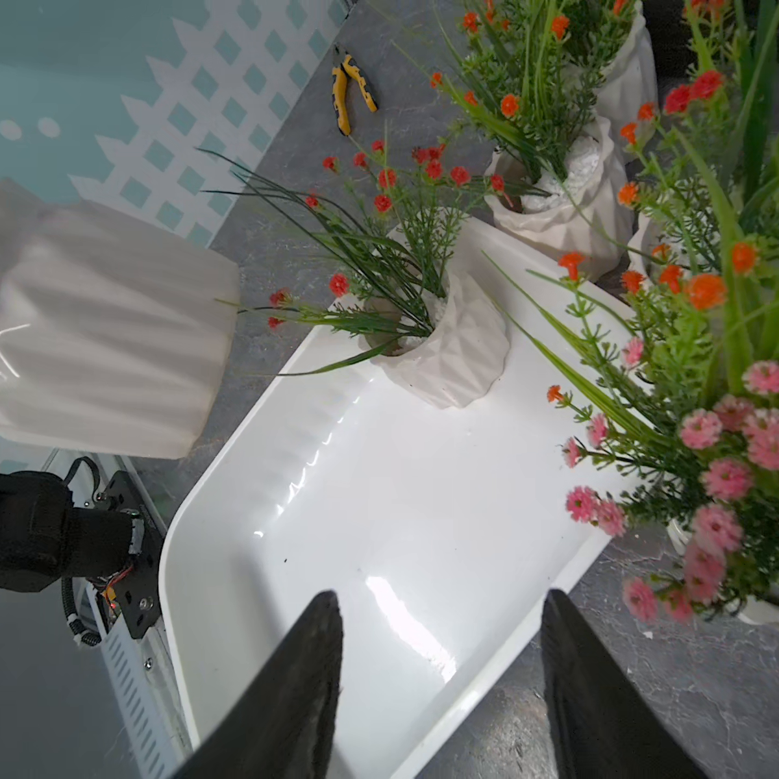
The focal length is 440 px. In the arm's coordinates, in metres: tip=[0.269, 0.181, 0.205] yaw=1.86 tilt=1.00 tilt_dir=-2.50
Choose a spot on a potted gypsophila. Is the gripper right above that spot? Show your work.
Potted gypsophila: at (411, 301)
Going straight down, the gripper lands at: (604, 615)
Gap right in the picture ≈ -0.079 m
Gap up in the picture ≈ 0.166 m
Picture right, in the arm's axes = (cos(yaw), sin(yaw)) = (cos(1.86), sin(1.86)) = (-0.285, 0.958)
Picture up, in the arm's axes = (-sin(yaw), cos(yaw)) = (-0.958, -0.285)
Move = gap right × picture right + gap up × picture up = -0.079 × (-0.285, 0.958) + 0.166 × (-0.958, -0.285) = (-0.137, -0.123) m
Goal = tip + move = (0.269, 0.181) + (-0.137, -0.123) = (0.132, 0.058) m
Length of the move = √((-0.137)² + (-0.123)²) = 0.184 m
Lined up (within 0.02 m)? 0.184 ≥ 0.02, so no
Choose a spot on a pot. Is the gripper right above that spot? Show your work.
Pot: at (554, 231)
Going straight down, the gripper lands at: (604, 615)
Gap right in the picture ≈ 0.011 m (measured in the arm's xy plane; from this camera angle, the point appears left of the landing spot)
Gap up in the picture ≈ 0.201 m
Picture right, in the arm's axes = (cos(yaw), sin(yaw)) = (cos(1.86), sin(1.86)) = (-0.285, 0.958)
Picture up, in the arm's axes = (-sin(yaw), cos(yaw)) = (-0.958, -0.285)
Move = gap right × picture right + gap up × picture up = 0.011 × (-0.285, 0.958) + 0.201 × (-0.958, -0.285) = (-0.196, -0.047) m
Goal = tip + move = (0.269, 0.181) + (-0.196, -0.047) = (0.073, 0.134) m
Length of the move = √((-0.196)² + (-0.047)²) = 0.202 m
Lined up (within 0.02 m)? 0.202 ≥ 0.02, so no
